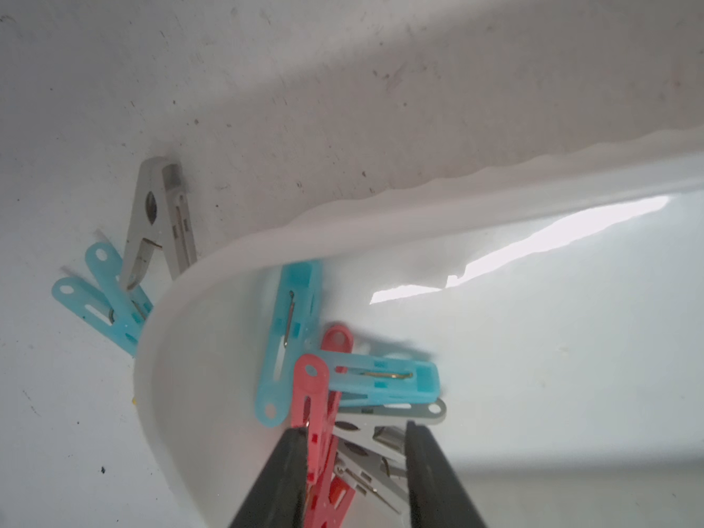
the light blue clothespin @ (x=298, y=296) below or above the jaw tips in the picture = above
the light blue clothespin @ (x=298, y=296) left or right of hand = left
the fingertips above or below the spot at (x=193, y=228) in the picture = below
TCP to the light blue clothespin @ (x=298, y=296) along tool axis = 4cm
